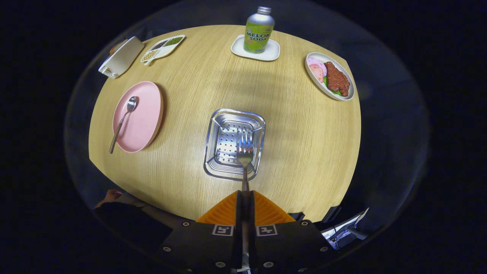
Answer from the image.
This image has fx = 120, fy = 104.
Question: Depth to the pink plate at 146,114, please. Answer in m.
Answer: Its depth is about 0.242 m.

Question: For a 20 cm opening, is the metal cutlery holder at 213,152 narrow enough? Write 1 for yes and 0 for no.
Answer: 1

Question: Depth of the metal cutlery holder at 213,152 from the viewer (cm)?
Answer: Roughly 25.9 cm.

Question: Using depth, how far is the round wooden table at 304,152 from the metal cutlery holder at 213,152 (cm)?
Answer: Around 21.1 cm, point to point.

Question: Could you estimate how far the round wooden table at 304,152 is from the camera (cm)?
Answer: About 27.7 cm from the camera.

